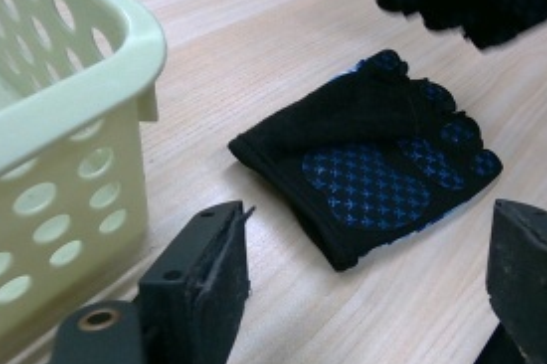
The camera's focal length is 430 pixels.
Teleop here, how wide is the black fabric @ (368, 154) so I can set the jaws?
3.0 inches

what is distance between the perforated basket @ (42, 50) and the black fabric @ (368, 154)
4.7 inches

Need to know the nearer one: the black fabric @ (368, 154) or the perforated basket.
The perforated basket

